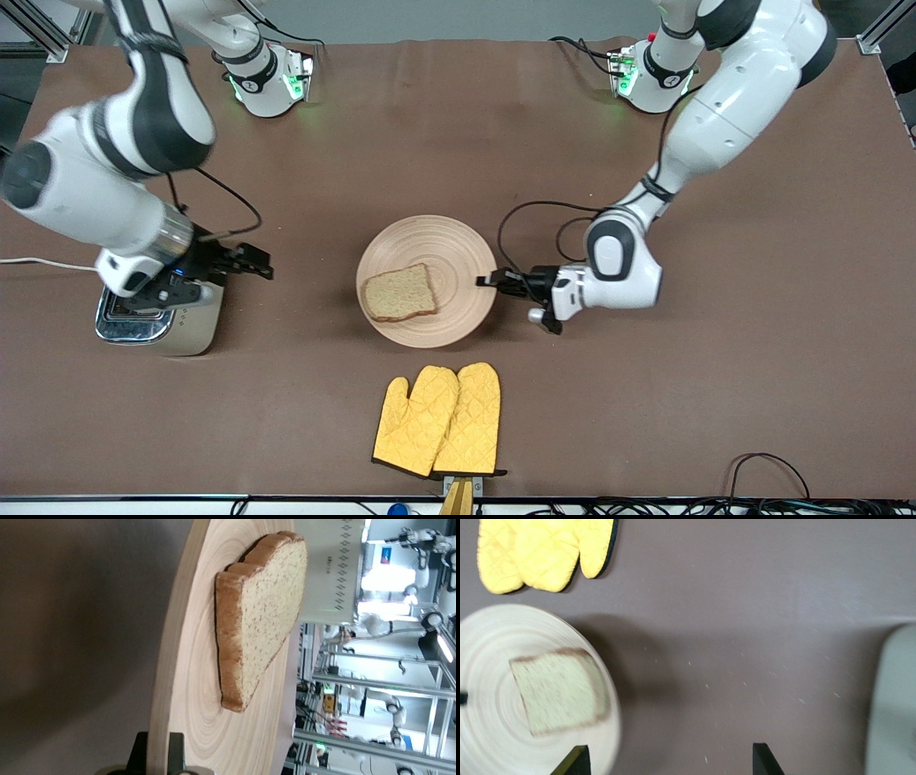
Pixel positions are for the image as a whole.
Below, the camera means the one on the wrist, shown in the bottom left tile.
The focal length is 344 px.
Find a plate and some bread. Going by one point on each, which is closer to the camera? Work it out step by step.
Plate: pixel (192, 686), depth: about 20.3 cm
Bread: pixel (263, 620), depth: about 25.1 cm
Depths: 20.3 < 25.1
Answer: plate
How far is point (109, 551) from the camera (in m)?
0.246
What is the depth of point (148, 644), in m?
0.306
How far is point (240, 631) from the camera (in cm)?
21.7
